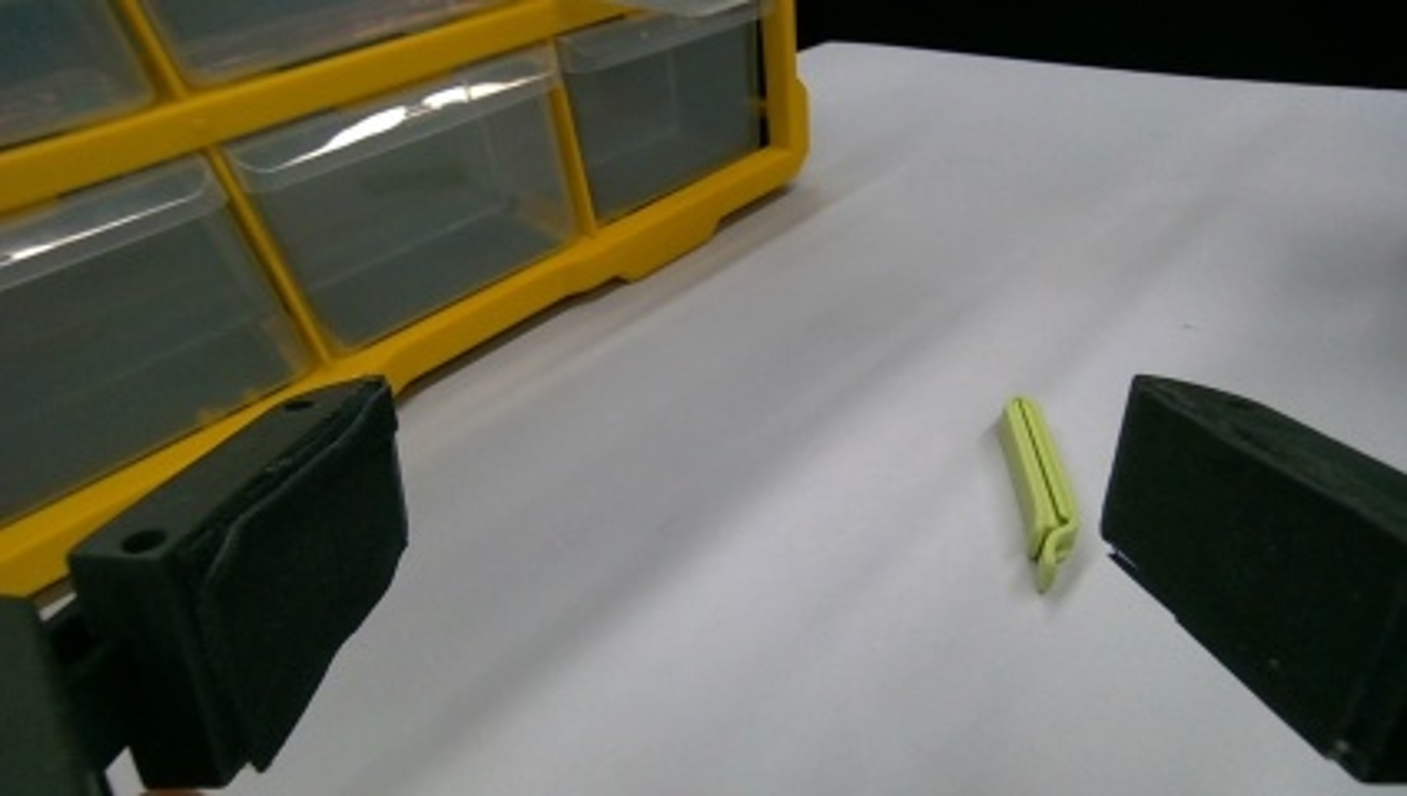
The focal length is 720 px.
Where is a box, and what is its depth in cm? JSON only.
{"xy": [147, 339], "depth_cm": 22.0}
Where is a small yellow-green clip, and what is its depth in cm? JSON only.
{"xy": [1036, 472], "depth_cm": 20.4}
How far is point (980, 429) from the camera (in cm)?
23.5
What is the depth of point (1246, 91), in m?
0.440
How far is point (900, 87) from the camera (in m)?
0.509
